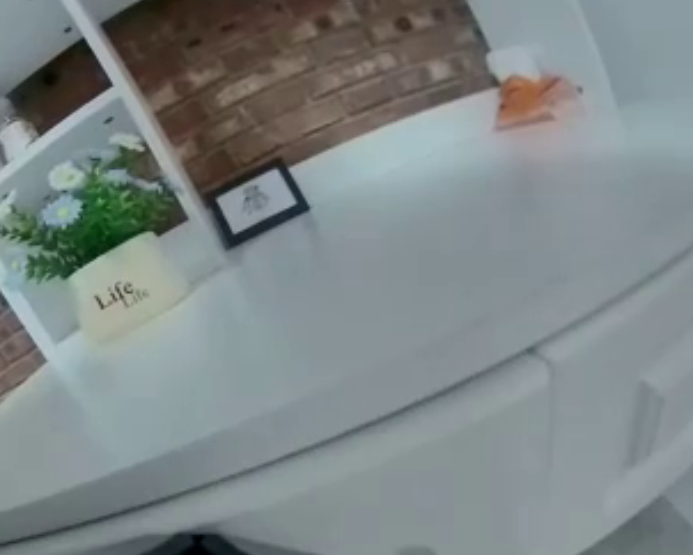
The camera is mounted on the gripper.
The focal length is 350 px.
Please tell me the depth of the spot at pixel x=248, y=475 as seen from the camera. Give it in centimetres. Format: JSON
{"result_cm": 9.5}

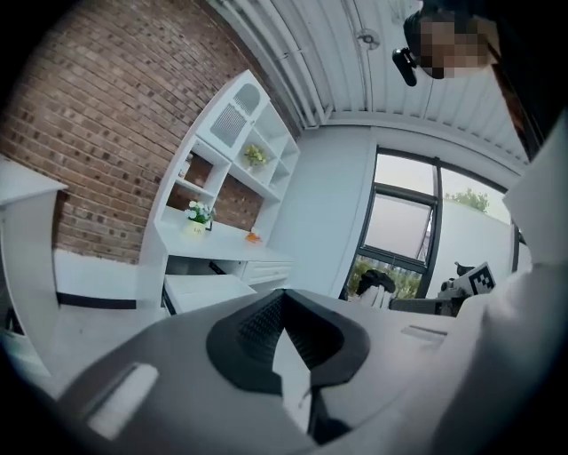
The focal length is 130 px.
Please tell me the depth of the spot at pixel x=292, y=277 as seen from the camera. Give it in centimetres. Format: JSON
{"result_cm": 142.2}

